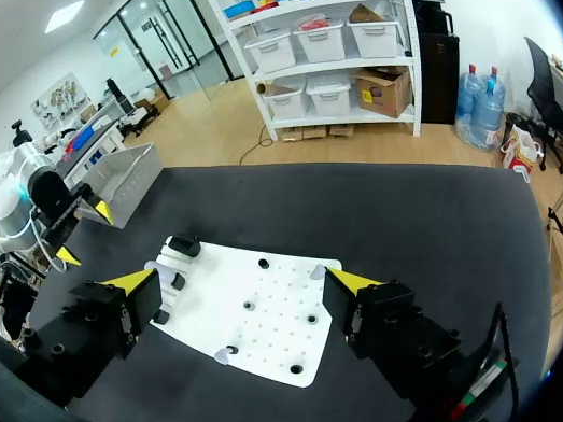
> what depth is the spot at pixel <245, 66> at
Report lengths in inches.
51.3 inches
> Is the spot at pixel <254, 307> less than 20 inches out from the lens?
yep
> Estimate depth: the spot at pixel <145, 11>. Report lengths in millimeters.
2117 millimeters
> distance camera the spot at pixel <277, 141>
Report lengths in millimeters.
1800 millimeters
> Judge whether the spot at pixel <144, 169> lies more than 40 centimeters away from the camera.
yep
